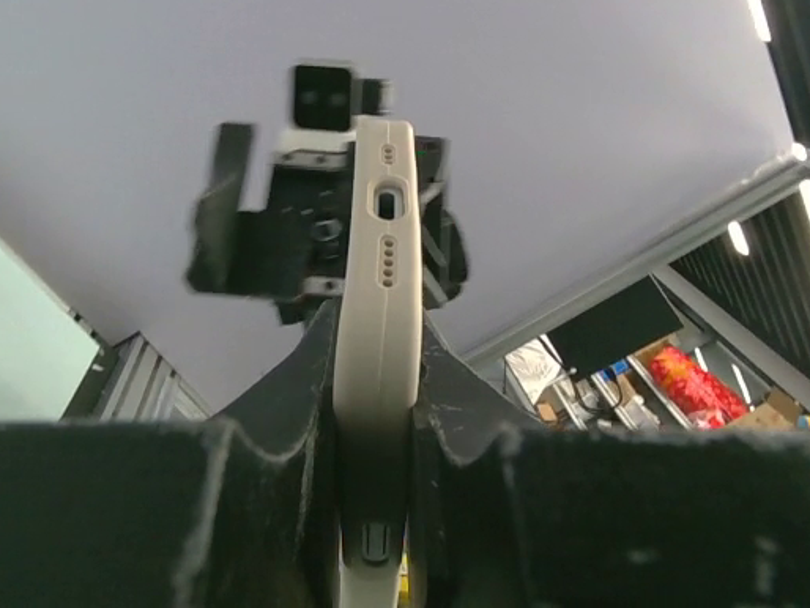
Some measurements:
### How wide is the beige case from the gripper's point of view? (Unit: centimetres)
1.3 cm.

### What's the camera's distance to the beige case? (Unit: centimetres)
10.0 cm.

### If you measured the beige case with a tape, what would you get along its longest side? (Unit: centimetres)
9.0 cm.

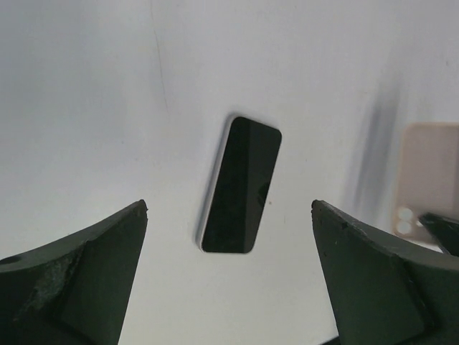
### What's the camera's distance to the beige case? (Unit: centimetres)
35.3 cm.

### If you measured the phone with a tape, what would you get along its longest side? (Unit: centimetres)
14.8 cm.

